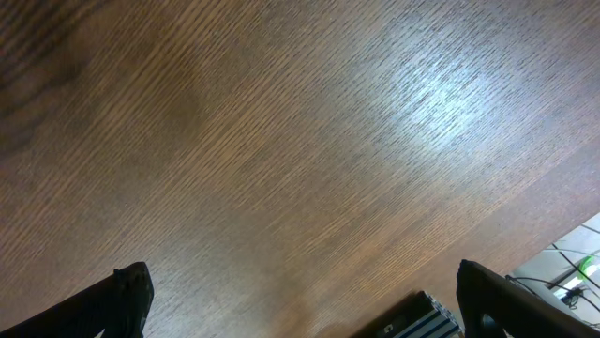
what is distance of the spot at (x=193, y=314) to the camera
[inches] 10.3in.
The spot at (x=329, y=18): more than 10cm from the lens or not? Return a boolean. True
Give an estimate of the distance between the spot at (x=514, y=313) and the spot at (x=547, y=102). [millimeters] 212mm.
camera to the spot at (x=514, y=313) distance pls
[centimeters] 6.5cm.
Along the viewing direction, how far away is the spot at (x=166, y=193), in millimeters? 199mm.
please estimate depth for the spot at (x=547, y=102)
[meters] 0.213m.
